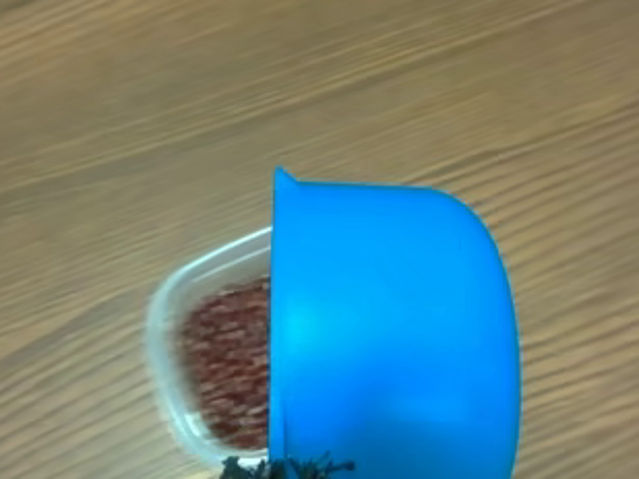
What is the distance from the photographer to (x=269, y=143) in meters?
0.464

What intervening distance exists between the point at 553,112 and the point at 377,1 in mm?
155

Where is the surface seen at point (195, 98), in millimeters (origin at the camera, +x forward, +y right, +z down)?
(478, -89, -101)

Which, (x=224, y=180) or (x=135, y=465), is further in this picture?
(x=224, y=180)

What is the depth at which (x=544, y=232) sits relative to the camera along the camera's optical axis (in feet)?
1.446

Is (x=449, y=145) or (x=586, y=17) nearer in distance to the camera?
(x=449, y=145)

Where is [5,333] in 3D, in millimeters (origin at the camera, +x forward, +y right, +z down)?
(410, -197, 59)

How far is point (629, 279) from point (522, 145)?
11.3cm

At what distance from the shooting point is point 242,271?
373mm

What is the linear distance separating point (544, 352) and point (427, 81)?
20.5cm

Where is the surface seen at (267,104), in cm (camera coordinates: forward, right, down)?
(47.7, -3.7, -9.5)

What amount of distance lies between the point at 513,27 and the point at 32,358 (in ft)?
1.333

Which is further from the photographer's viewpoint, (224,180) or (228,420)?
(224,180)

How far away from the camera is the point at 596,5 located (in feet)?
1.684

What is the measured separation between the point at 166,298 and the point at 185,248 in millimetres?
92

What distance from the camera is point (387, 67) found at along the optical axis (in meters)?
0.489

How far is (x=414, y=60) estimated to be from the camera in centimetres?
49.2

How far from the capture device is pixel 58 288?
1.386ft

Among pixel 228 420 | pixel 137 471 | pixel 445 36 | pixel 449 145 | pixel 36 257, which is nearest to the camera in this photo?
pixel 228 420

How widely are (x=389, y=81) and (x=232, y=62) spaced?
114 mm

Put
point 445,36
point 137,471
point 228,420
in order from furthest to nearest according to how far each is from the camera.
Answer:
1. point 445,36
2. point 137,471
3. point 228,420

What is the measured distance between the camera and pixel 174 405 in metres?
0.326

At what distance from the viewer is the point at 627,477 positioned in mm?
383
